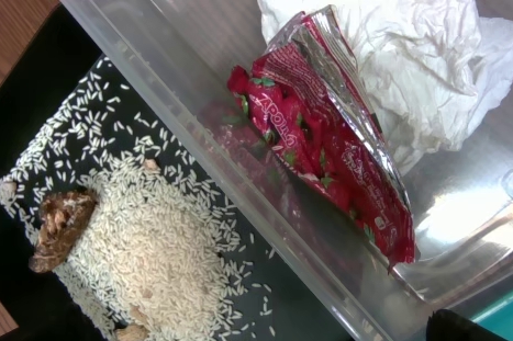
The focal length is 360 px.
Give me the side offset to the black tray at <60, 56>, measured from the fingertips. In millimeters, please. left by 126
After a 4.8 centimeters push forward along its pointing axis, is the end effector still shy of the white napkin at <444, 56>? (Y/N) Y
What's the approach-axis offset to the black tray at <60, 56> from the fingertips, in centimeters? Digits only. 17.3
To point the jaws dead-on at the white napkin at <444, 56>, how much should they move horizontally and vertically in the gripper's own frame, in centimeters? right by 8.6, then up by 5.9
